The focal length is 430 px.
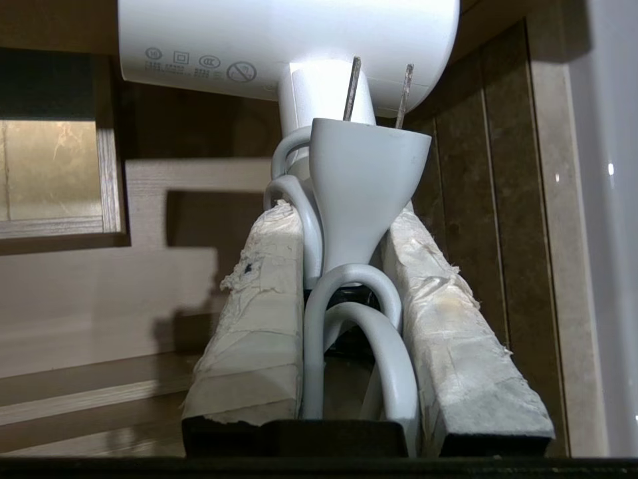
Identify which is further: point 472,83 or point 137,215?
point 137,215

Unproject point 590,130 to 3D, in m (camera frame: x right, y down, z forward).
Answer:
(0.223, -0.090, 0.353)

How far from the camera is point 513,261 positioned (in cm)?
38.9

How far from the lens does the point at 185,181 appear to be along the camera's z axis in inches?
20.74

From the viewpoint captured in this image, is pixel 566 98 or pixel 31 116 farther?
pixel 31 116

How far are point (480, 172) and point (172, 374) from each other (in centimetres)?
38.0

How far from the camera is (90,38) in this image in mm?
321

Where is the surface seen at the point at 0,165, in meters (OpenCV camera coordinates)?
(-0.354, -0.082, 0.459)

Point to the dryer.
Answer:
[284, 40]

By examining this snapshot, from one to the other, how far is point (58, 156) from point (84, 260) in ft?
0.41

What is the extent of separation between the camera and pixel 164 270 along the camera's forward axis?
1.677 ft

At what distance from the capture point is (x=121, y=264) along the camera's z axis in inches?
19.47

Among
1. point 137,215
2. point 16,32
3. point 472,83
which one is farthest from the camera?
point 137,215

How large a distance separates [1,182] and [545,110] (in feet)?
1.81

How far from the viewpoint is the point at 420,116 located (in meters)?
0.50

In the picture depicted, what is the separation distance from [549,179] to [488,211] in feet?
0.22

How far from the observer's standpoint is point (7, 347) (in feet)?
1.46

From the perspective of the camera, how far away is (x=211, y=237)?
0.53 meters
